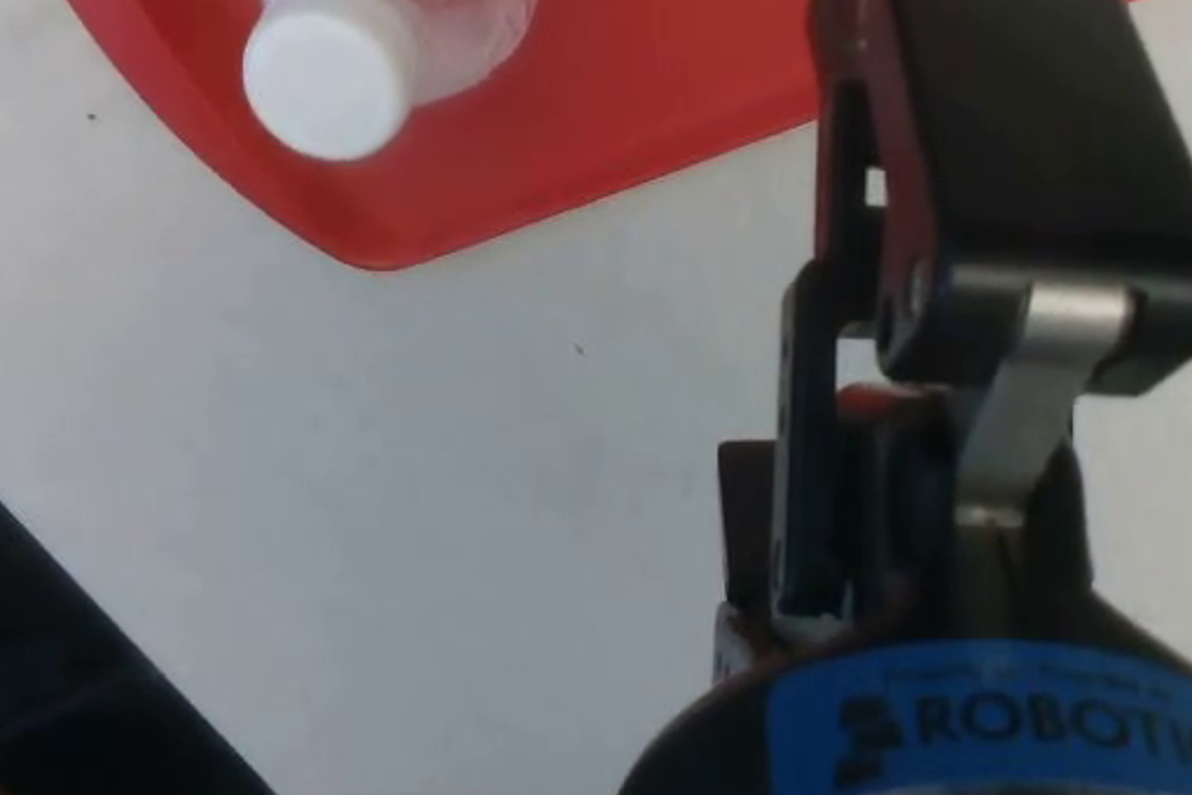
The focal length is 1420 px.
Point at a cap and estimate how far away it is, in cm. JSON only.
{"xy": [328, 68], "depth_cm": 27.1}
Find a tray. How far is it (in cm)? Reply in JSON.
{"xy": [664, 19], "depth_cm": 49.6}
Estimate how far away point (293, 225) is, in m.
0.532
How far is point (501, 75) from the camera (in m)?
0.512
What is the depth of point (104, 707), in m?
1.686
